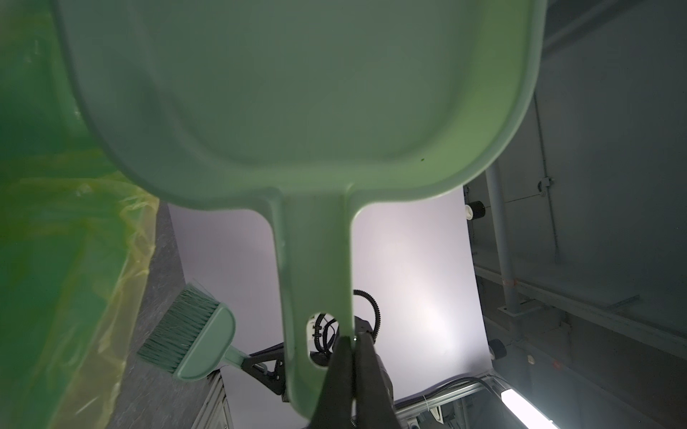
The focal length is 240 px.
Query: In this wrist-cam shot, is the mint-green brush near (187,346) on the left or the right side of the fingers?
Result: Left.
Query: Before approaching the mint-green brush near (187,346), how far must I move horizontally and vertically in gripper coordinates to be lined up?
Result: 25.7 cm to the left and 27.0 cm down.
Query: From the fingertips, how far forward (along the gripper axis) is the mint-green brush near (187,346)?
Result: 20.0 cm.
